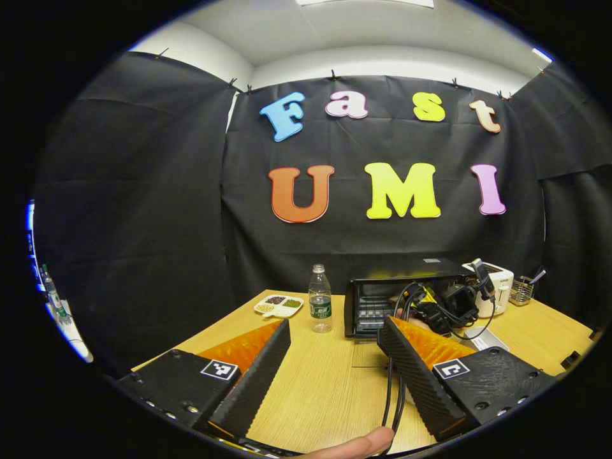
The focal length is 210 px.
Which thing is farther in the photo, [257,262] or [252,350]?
[257,262]

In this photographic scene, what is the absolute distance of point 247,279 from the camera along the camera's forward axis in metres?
0.943

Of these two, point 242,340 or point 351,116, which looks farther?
point 351,116

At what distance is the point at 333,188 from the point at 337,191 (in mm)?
26

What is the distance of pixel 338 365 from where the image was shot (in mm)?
326

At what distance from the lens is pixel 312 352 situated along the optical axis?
1.263ft

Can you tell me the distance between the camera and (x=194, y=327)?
0.698m

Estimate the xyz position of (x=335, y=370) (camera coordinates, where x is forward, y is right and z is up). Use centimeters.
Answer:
(31.0, 4.3, -31.7)

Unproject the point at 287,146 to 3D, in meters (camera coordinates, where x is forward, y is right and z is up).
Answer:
(0.922, -0.101, 0.459)

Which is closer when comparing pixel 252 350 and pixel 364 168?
pixel 252 350

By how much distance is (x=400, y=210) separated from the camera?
0.806 meters

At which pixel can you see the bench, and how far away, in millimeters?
[327, 382], 274 millimeters

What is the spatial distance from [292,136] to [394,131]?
0.507 metres

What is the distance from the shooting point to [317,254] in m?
0.874

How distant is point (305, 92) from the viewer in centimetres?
90.8

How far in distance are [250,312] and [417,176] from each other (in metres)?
0.929

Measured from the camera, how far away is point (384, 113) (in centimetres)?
83.9

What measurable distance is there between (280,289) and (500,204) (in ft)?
3.805
